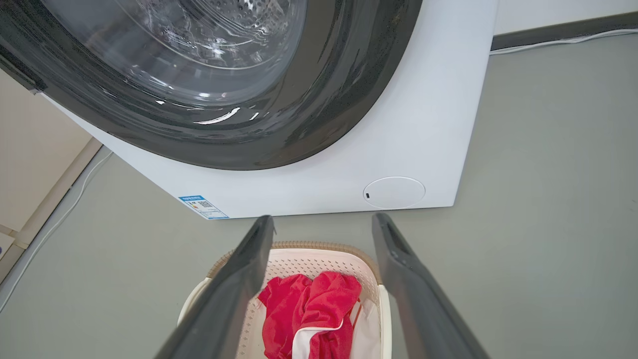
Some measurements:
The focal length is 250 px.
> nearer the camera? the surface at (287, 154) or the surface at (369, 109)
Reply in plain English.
Closer: the surface at (369, 109)
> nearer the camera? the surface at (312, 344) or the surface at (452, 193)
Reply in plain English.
Closer: the surface at (312, 344)
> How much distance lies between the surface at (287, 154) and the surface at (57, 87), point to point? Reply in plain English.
I'd say 33.1 cm.
